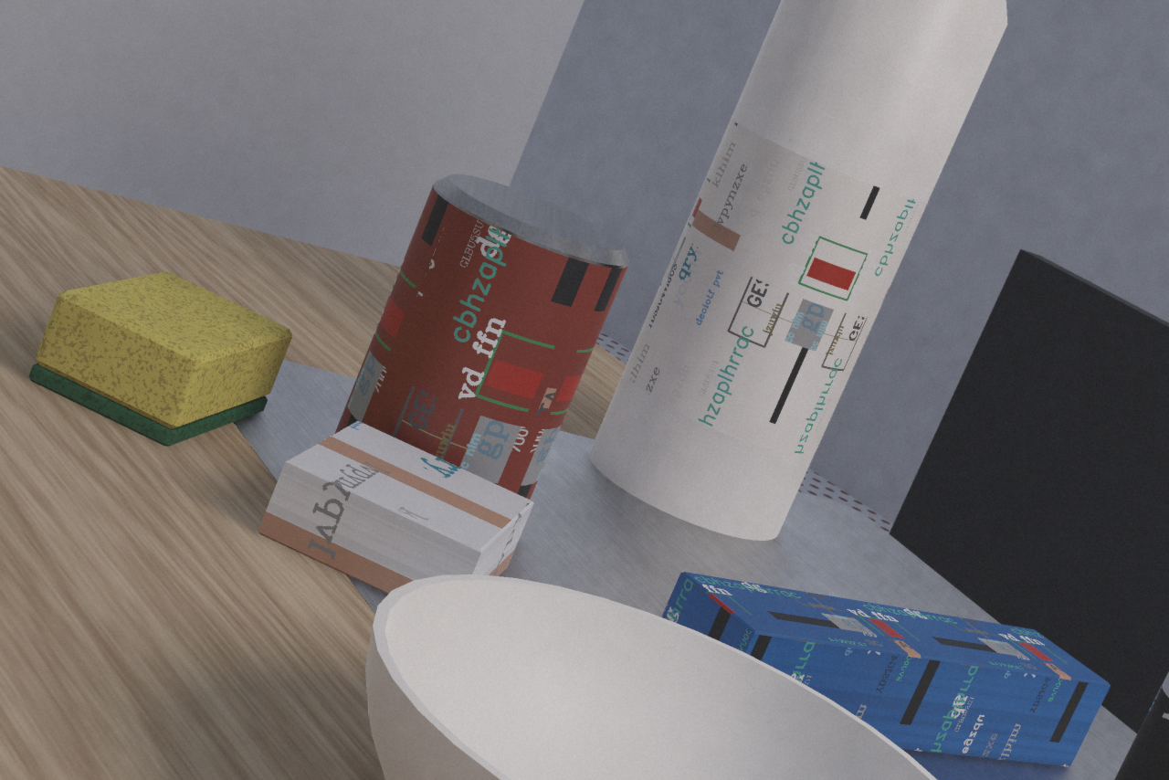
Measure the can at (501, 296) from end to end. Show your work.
Actual size: about 10.2 cm
Opposite edges: (438, 456), (540, 199)
Apparent size = sqrt((540 - 438)^2 + (456 - 199)^2) = 277 px
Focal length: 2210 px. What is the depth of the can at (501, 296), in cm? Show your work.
Distance from the camera = focal length * actual size / apparent size = 2210 * 10.2 / 277 = 81.4 cm
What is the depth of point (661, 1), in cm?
582.3
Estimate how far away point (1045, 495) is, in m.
1.37
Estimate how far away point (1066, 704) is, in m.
0.78
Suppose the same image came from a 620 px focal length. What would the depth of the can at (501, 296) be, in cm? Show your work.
Distance from the camera = focal length * actual size / apparent size = 620 * 10.2 / 277 = 22.8 cm
